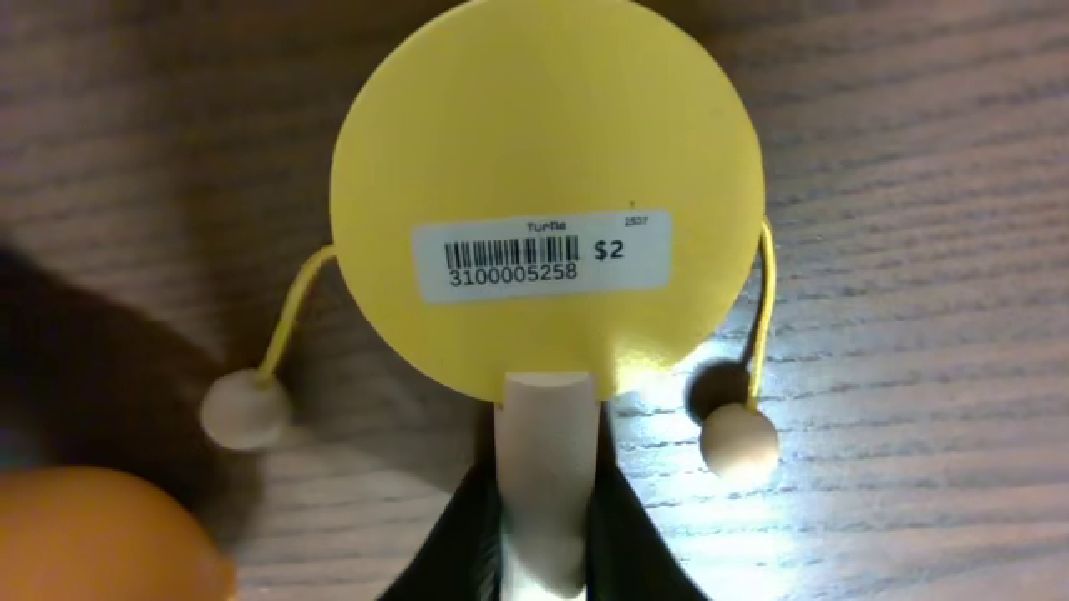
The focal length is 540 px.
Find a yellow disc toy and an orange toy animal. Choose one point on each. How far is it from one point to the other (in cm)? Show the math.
Yellow disc toy: at (547, 177), depth ≈ 6.0 cm
Orange toy animal: at (102, 540), depth ≈ 6.7 cm
Offset across the image ≈ 7.0 cm
Depth offset = 6.7 - 6.0 = 0.7 cm
Straight-line distance = √(offset across the image² + depth offset²) = √(7.0² + 0.7²) = 7.0 cm
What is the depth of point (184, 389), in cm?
8.6
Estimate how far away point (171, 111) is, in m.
0.066
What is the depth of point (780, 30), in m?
0.061
